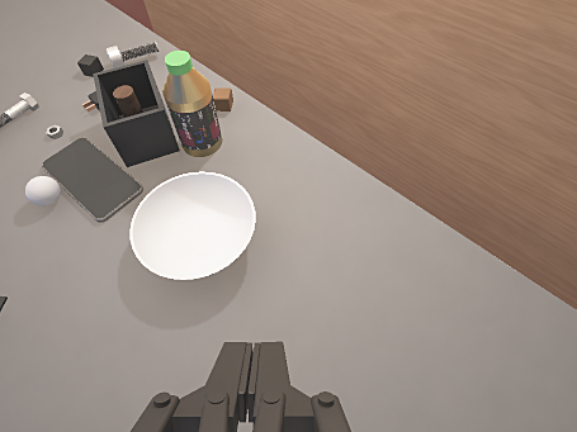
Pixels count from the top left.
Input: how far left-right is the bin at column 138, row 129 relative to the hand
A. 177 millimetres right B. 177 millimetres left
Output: B. 177 millimetres left
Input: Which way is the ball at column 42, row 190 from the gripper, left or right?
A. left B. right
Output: A. left
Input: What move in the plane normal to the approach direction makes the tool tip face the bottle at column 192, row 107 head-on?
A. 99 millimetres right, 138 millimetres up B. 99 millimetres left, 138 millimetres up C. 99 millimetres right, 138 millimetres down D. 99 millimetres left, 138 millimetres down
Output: B. 99 millimetres left, 138 millimetres up
